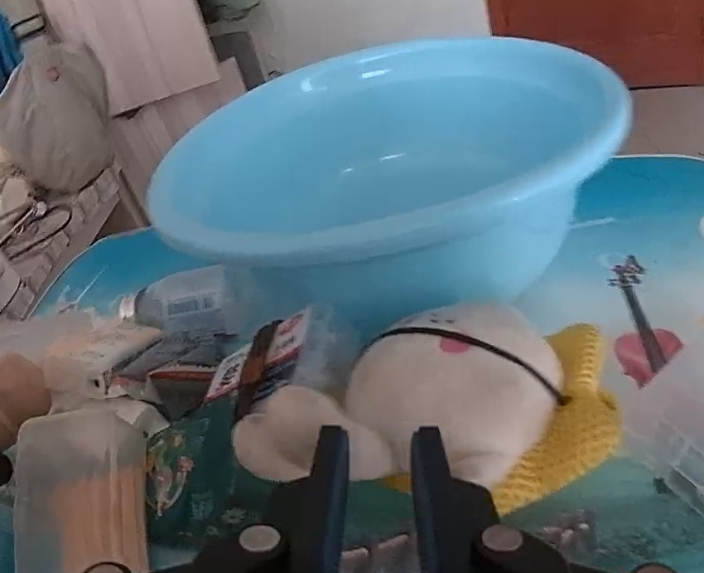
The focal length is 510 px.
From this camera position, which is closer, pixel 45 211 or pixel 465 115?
pixel 465 115

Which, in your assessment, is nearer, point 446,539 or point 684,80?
point 446,539

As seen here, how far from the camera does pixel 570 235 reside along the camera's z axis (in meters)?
0.284

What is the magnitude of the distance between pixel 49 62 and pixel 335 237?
0.984 m

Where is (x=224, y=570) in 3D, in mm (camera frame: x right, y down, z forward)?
(-20, 42, 66)

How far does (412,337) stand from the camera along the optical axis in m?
0.168

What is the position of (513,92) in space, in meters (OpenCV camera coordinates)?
(0.103, -0.127, 0.303)

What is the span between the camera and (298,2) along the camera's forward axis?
1454 millimetres

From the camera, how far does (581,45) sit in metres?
1.477

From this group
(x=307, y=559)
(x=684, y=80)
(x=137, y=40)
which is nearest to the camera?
(x=307, y=559)

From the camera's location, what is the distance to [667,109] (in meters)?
1.419

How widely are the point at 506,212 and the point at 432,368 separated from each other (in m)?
0.056

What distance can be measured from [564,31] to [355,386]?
1723 mm

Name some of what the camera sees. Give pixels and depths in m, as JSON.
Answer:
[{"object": "white plush toy", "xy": [469, 362], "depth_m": 0.153}, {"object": "blue basin", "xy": [386, 180], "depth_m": 0.349}, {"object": "bear", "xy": [5, 387], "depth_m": 0.222}]

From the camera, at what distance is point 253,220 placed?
31.6 cm

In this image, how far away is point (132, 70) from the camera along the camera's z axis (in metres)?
0.915

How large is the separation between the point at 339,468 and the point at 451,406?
55 mm

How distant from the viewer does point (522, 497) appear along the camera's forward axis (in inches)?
5.26
